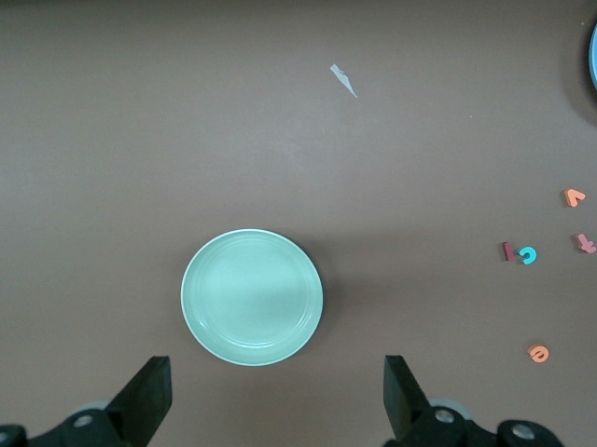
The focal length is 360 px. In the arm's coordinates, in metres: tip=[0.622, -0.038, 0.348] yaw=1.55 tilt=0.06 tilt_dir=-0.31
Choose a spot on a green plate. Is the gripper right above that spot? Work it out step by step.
Green plate: pixel (252, 292)
Where the gripper would land: (298, 234)
Offset right in the picture ≈ -0.068 m
Offset up in the picture ≈ -0.082 m
Picture right, in the arm's axes = (cos(yaw), sin(yaw)) = (cos(1.55), sin(1.55)) = (0.021, 1.000)
Picture up, in the arm's axes = (-sin(yaw), cos(yaw)) = (-1.000, 0.021)
Move = offset right · picture right + offset up · picture up = -0.068 · (0.021, 1.000) + (-0.082) · (-1.000, 0.021) = (0.081, -0.070) m
Target = tip + move = (0.622, -0.038) + (0.081, -0.070) = (0.703, -0.108) m
Distance to move = √(0.081² + (-0.070)²) = 0.107 m
Lined up (within 0.02 m)? 0.107 ≥ 0.02, so no
